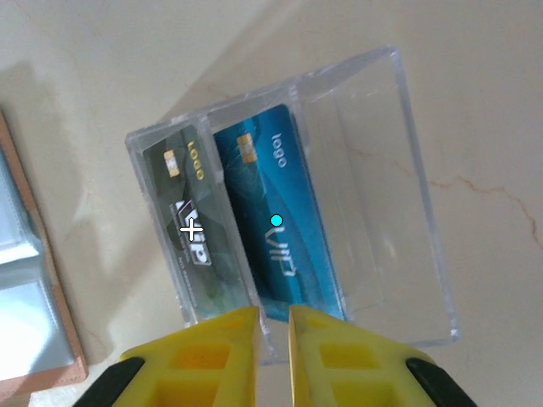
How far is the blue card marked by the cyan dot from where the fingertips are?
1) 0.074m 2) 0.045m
2)

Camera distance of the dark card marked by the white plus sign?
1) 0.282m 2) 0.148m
2)

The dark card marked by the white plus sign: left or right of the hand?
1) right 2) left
2)

